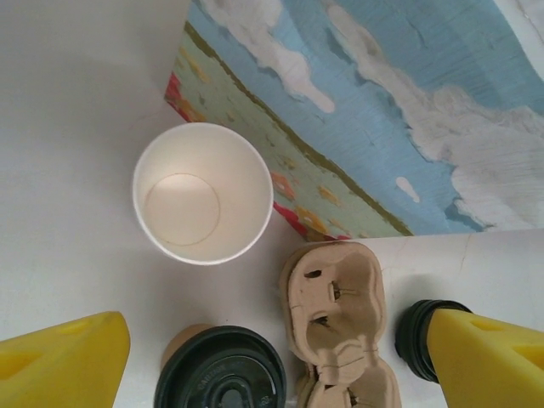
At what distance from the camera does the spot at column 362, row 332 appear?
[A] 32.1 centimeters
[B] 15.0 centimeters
[A]

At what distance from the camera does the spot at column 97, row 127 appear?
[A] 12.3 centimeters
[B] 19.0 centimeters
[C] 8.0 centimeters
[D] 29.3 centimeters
[D]

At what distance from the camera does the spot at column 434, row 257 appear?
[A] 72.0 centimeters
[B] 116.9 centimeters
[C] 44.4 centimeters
[C]

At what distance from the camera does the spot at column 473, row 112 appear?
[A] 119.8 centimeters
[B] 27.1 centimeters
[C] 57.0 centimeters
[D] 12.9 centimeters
[D]

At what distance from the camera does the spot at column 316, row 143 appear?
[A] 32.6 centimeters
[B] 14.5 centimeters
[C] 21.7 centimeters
[C]

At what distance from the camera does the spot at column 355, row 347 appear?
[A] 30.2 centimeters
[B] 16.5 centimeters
[A]

